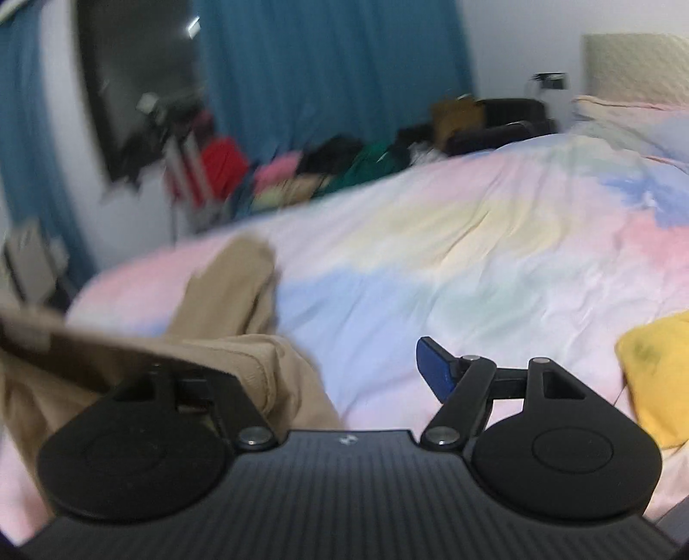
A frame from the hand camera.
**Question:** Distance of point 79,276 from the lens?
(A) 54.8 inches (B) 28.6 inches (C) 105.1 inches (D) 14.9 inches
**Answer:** (A)

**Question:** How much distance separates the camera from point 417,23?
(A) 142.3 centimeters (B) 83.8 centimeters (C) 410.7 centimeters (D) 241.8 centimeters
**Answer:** (A)

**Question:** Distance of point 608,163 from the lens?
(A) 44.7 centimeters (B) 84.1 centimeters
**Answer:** (A)

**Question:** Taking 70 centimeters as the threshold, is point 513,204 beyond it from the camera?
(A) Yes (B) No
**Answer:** (B)

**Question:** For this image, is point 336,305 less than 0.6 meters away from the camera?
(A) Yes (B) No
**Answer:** (A)

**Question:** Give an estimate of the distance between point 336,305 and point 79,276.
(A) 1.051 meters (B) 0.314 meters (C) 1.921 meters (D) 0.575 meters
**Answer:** (C)

